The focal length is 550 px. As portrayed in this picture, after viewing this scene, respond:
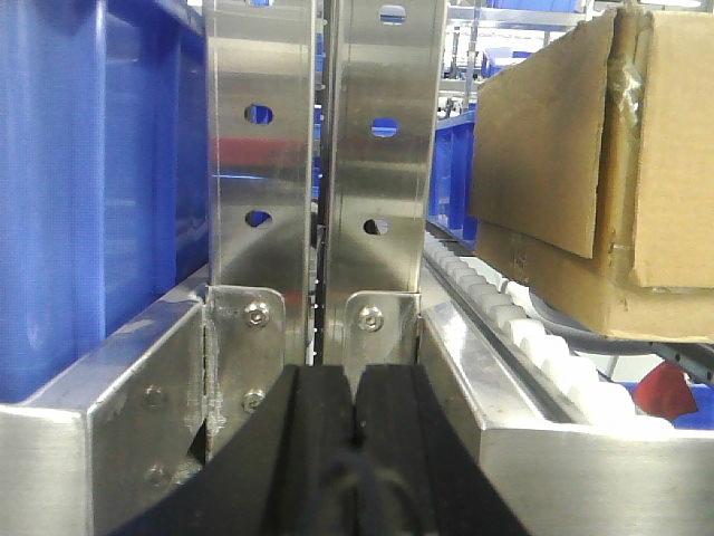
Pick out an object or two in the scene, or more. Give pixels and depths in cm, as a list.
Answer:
- perforated uprights (377, 173): 25.8 cm

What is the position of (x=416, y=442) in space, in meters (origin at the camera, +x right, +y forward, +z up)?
(0.011, 0.080, -0.029)

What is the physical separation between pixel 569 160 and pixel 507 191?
0.146 meters

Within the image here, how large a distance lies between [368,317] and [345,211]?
5.7 centimetres

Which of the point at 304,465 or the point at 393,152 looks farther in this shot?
the point at 393,152

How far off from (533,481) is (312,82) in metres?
0.178

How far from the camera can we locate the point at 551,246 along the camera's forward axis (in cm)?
39.0

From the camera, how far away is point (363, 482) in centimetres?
7.0

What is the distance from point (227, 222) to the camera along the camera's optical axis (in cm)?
25.3

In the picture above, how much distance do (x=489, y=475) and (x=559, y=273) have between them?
25.5 centimetres

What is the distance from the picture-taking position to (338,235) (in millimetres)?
266

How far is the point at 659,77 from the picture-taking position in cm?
28.7

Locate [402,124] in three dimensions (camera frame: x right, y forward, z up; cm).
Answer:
(2.6, 25.0, 5.4)

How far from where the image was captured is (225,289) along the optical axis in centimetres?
26.7

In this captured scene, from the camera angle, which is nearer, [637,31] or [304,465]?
[304,465]

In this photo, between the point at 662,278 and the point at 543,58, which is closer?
the point at 662,278

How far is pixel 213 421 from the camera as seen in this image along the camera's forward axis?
291 millimetres

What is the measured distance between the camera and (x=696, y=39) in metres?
0.280
